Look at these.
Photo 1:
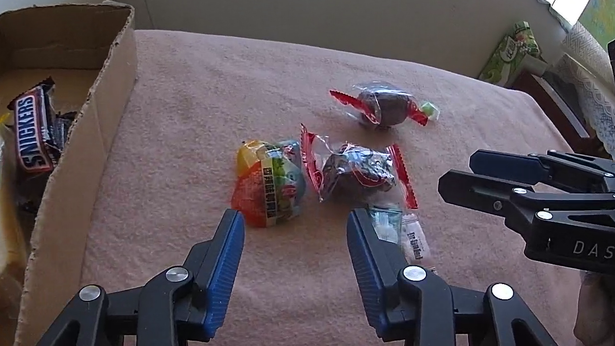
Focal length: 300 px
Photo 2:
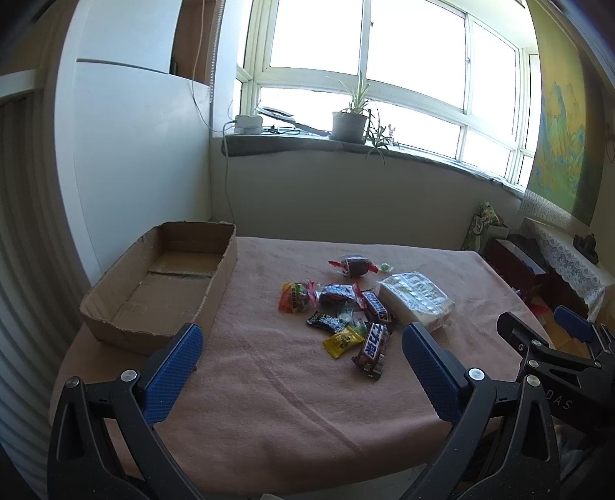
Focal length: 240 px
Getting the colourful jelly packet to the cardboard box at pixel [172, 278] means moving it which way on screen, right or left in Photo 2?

left

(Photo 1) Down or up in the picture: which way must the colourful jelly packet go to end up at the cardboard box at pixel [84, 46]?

up

